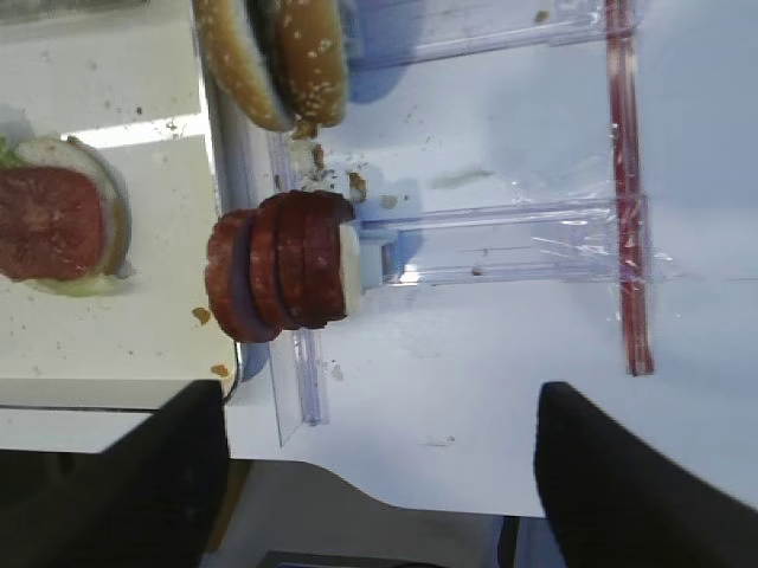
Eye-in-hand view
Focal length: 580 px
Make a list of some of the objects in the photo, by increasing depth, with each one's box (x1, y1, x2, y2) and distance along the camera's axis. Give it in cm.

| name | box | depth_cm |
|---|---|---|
| sesame burger bun | [193, 0, 295, 131] | 20.5 |
| sesame burger bun | [272, 0, 349, 127] | 21.1 |
| white tray | [0, 0, 240, 408] | 31.5 |
| sesame burger bun | [14, 137, 130, 276] | 31.7 |

